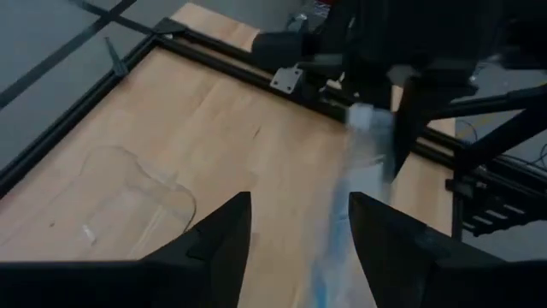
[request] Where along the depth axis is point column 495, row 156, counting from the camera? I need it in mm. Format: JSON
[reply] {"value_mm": 532}
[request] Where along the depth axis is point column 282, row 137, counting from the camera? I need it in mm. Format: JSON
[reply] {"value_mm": 565}
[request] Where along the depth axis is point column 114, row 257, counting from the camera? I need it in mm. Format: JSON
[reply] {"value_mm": 406}
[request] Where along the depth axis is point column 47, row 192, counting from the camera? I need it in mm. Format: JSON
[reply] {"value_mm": 434}
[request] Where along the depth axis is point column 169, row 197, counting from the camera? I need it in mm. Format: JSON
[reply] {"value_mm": 465}
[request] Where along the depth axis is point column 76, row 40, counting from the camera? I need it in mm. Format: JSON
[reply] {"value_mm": 1603}
